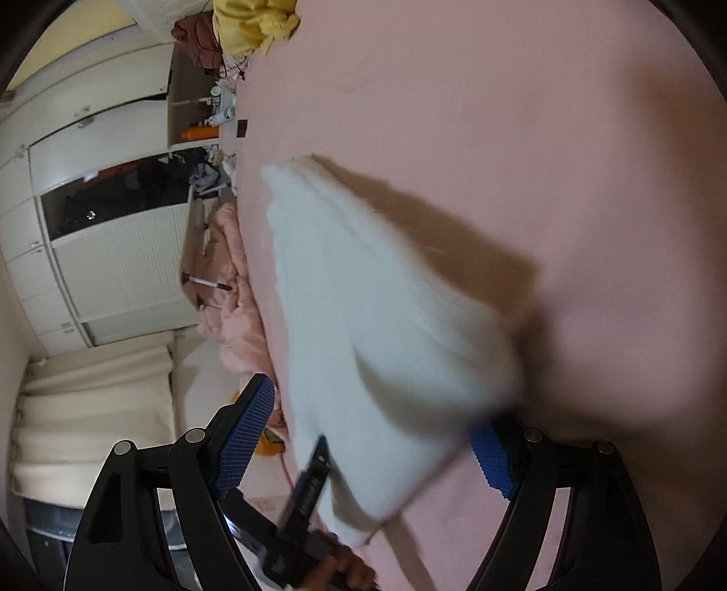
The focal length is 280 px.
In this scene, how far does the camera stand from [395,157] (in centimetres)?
10.8

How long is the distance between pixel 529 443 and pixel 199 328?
63.86 inches

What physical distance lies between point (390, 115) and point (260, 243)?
562 mm

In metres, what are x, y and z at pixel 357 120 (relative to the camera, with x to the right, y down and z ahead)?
(-0.002, -0.101, 0.129)

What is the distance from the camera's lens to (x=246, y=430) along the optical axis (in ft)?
0.276

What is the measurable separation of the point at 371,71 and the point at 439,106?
2.37 inches

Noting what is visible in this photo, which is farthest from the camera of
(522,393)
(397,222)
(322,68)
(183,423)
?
(183,423)

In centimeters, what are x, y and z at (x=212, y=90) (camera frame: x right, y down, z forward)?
(-82.9, -119.7, 104.4)

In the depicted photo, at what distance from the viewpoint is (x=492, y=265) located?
0.077 metres

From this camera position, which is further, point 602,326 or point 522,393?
point 522,393

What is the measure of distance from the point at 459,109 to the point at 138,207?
6.059ft

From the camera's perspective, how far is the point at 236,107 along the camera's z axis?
1.003m

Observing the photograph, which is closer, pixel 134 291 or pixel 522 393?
pixel 522 393

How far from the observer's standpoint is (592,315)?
1.93 inches

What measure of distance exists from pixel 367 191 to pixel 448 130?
0.066 m

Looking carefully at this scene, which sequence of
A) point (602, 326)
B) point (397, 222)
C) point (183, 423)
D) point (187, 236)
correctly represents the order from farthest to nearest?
point (183, 423), point (187, 236), point (397, 222), point (602, 326)

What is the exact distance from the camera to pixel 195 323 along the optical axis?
1.845 meters

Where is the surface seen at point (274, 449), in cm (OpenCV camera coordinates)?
(-37.6, 61.6, 105.9)

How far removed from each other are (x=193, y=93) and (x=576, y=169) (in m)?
1.864

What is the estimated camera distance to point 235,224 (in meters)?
1.198

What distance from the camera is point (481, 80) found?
57mm

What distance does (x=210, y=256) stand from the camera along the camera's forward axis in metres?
1.196

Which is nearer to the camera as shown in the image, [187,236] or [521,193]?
[521,193]
